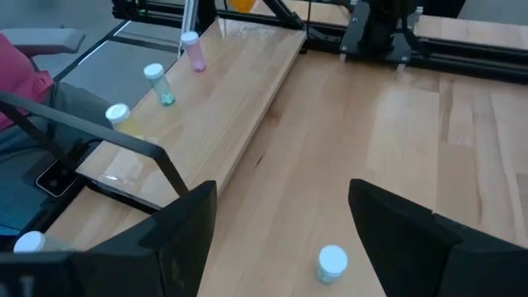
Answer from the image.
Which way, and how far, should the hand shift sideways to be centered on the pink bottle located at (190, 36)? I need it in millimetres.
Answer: Approximately 129 millimetres to the left.
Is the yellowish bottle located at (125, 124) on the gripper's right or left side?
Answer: The answer is left.
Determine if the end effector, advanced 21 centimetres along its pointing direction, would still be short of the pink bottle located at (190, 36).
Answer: yes
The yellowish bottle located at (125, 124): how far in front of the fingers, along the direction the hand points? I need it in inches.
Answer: About 9.0 inches.
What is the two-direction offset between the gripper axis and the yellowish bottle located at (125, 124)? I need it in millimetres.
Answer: The gripper should go 188 millimetres to the left and 36 millimetres down.
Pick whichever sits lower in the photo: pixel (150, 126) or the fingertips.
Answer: The fingertips are lower in the photo.
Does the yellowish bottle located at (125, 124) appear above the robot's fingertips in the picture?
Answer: Yes.
